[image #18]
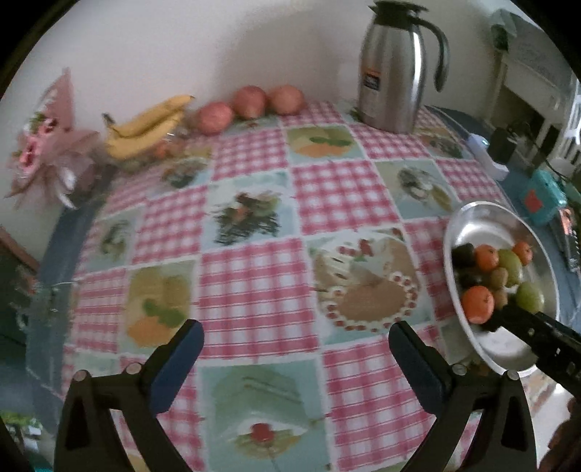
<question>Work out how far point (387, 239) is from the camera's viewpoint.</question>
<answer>23.7 cm</answer>
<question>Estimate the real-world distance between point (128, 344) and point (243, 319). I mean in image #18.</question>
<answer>15.7 cm</answer>
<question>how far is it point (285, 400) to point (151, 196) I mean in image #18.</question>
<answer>36.0 cm</answer>
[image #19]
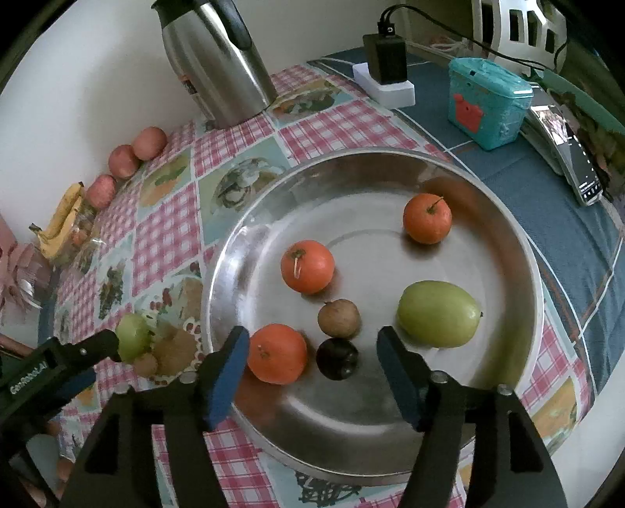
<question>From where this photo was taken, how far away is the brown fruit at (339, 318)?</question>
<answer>13.9 cm</answer>
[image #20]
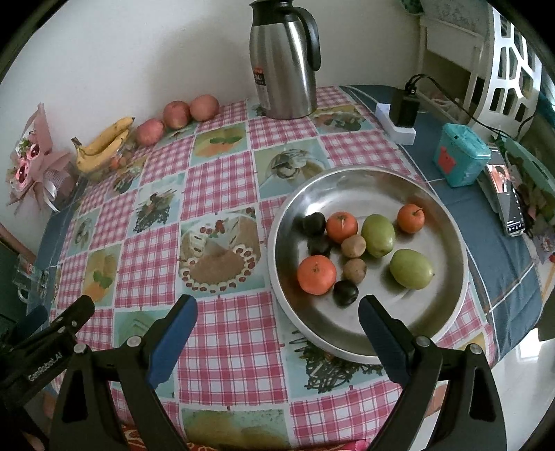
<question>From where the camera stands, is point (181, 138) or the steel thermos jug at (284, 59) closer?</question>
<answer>the steel thermos jug at (284, 59)</answer>
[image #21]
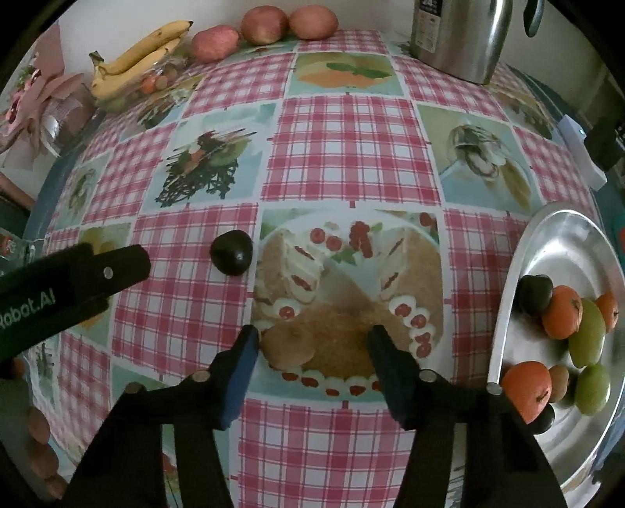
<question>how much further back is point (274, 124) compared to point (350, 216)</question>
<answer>3.2 cm</answer>
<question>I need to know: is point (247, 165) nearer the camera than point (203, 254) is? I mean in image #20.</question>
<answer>no</answer>
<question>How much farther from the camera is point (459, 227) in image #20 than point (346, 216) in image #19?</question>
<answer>3.2 cm</answer>
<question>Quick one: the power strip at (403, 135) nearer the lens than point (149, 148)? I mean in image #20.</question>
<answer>yes</answer>
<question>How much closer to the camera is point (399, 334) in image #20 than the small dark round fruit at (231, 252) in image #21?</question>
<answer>5.9 cm</answer>
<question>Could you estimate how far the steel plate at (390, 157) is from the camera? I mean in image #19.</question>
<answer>16.7 cm</answer>
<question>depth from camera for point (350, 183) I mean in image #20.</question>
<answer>26.2 cm</answer>
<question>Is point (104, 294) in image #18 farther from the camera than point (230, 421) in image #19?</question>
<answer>yes</answer>
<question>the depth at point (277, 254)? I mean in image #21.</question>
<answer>14.4 cm</answer>
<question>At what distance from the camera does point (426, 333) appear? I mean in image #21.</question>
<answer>12.1 cm</answer>
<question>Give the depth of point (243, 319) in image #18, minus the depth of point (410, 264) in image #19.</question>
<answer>4.7 cm</answer>
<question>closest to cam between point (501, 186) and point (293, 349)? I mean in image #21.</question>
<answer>point (293, 349)</answer>
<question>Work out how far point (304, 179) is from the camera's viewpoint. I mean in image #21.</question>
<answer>15.5 cm</answer>
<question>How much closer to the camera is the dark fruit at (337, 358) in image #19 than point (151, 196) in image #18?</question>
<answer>18.2 cm</answer>
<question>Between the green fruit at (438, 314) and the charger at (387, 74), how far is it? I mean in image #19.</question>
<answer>26.8 cm</answer>
